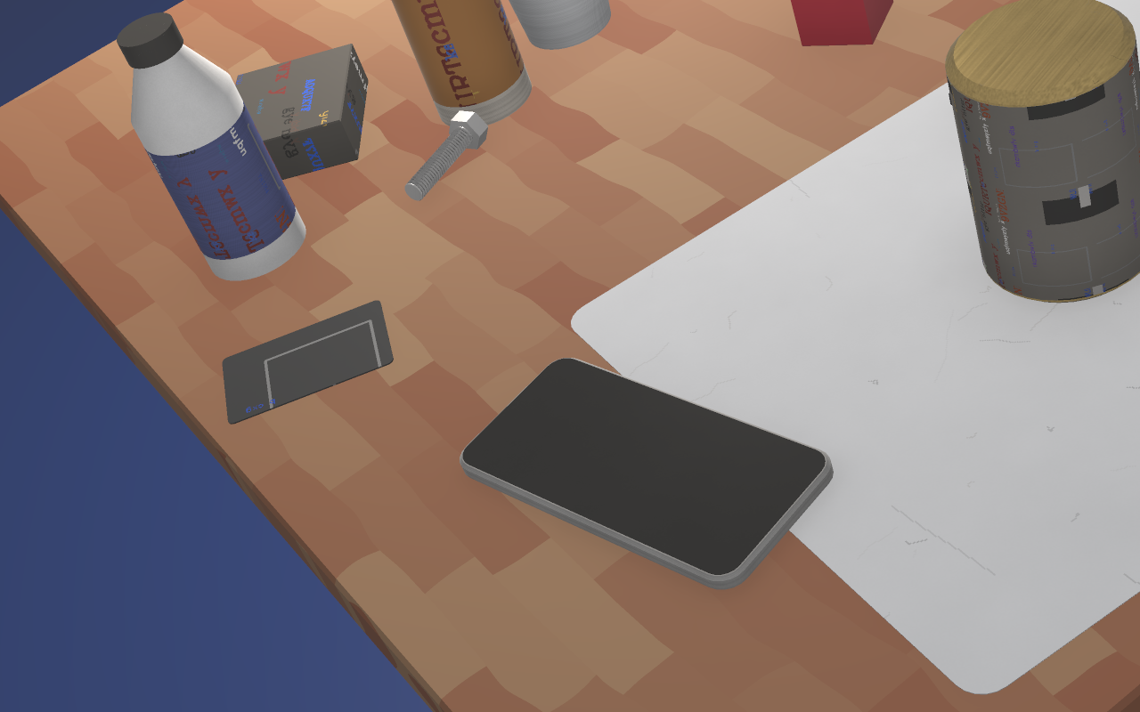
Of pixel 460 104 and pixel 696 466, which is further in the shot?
pixel 460 104

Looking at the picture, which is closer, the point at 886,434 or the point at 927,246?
the point at 886,434

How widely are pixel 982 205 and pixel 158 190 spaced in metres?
0.520

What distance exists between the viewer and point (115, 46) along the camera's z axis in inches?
48.03

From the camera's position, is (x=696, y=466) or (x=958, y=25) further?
(x=958, y=25)

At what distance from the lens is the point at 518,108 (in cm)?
100.5

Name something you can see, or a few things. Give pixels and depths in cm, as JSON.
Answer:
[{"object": "card", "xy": [305, 361], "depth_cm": 88.5}, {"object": "bolt", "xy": [458, 141], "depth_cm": 97.3}]

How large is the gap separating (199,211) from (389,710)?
78.3cm

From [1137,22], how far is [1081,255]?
0.213m

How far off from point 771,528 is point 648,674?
0.076 m

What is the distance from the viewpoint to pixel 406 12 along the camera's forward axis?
96.2 cm

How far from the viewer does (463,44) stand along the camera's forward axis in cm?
96.8

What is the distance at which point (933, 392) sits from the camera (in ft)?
2.430

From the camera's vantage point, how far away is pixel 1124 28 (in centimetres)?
70.1

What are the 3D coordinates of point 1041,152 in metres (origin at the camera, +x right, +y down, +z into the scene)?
(0.185, -0.080, 0.703)

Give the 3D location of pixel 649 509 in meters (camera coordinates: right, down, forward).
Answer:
(0.032, 0.062, 0.727)

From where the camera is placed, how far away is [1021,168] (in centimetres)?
71.1

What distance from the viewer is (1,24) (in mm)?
2993
